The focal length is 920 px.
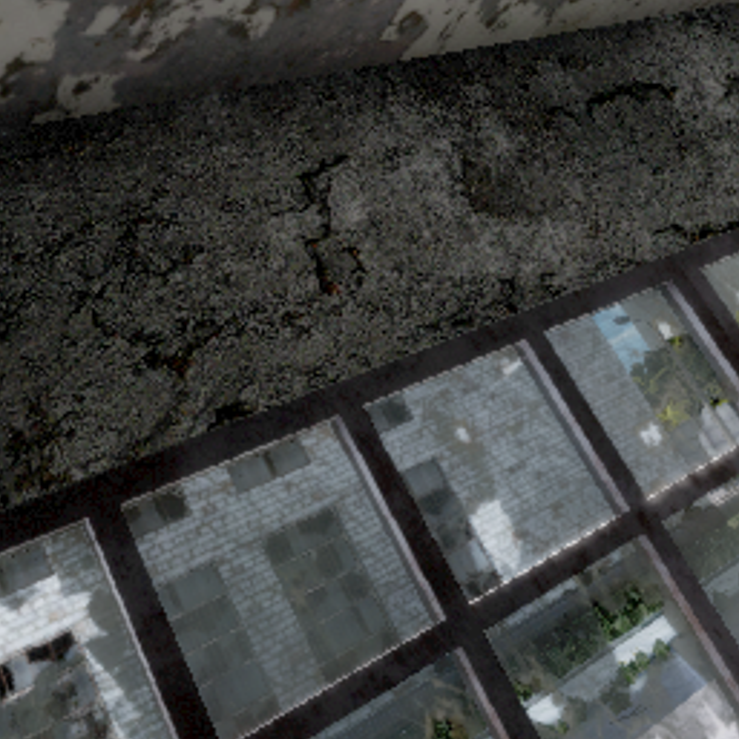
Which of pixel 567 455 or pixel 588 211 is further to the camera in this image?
pixel 567 455

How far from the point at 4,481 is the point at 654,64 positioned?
5.55m

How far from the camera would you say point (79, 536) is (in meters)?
26.9

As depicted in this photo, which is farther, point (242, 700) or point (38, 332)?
point (242, 700)

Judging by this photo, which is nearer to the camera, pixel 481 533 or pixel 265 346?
pixel 265 346

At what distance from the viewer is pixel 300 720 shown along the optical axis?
3903 mm

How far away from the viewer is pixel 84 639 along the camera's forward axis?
25.9m

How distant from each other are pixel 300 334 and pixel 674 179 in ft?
10.5

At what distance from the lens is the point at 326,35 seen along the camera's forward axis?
16.6ft

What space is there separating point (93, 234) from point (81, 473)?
1195 millimetres

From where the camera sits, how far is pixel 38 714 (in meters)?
40.4

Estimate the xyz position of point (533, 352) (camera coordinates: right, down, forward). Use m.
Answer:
(0.89, -0.12, 5.26)

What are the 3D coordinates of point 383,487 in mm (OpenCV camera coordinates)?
(45, 541, 4505)

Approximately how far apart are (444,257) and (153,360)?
185 centimetres

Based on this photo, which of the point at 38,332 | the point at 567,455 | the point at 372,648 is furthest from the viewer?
the point at 372,648

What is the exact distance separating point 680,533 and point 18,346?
29.4 m

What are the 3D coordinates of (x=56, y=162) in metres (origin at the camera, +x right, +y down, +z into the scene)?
(-1.58, -1.05, 4.40)

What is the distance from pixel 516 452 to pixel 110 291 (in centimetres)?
3148

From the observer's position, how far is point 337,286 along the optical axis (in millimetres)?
4826

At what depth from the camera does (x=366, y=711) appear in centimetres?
2861

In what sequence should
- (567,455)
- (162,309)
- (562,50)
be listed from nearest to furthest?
1. (162,309)
2. (562,50)
3. (567,455)

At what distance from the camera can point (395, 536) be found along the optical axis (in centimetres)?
450

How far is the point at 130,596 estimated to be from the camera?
12.4 feet
